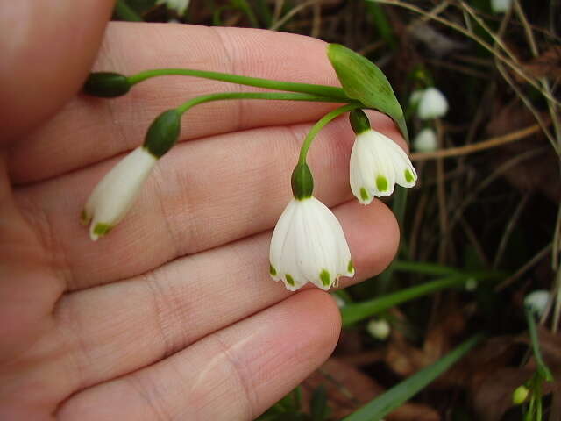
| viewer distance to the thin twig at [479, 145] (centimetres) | 27.9 |
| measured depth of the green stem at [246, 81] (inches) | 8.2 |
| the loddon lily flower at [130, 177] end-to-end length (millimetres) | 32 |
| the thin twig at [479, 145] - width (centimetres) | 0.2 |
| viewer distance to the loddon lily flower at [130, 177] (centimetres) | 20.2 |
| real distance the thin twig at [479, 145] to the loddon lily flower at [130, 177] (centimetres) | 11.8 |
